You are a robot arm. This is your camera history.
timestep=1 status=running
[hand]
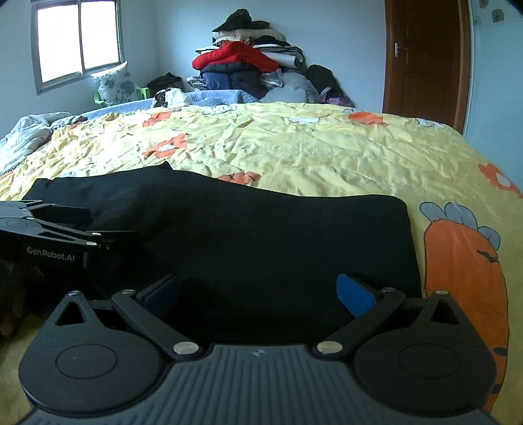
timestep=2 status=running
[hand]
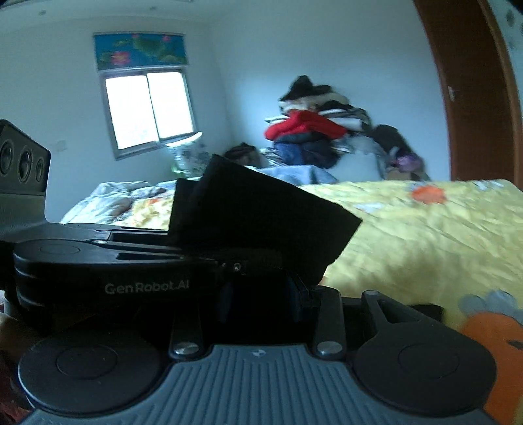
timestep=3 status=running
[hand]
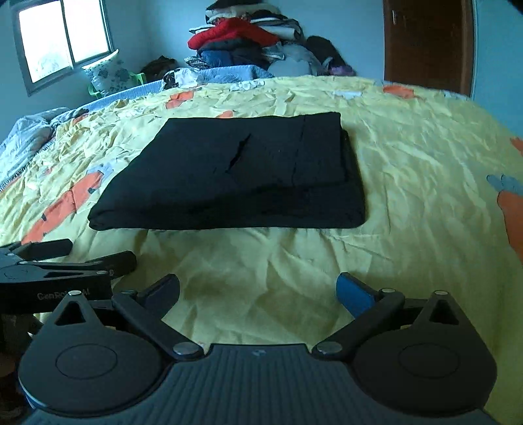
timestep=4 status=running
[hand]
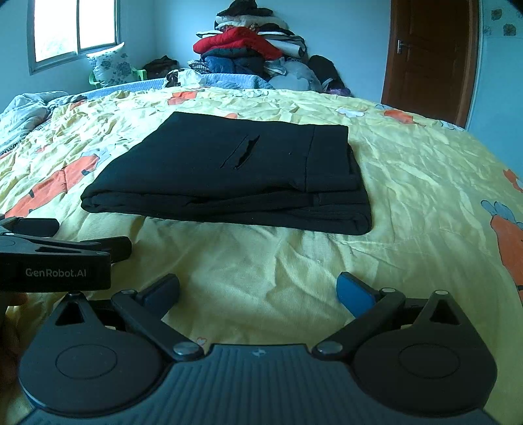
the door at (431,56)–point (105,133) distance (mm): 2656
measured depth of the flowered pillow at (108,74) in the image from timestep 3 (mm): 1680
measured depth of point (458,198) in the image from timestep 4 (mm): 220
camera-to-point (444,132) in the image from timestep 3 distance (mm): 285
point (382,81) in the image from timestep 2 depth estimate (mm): 1897
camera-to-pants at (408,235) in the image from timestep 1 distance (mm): 158
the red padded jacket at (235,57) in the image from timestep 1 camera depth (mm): 1559
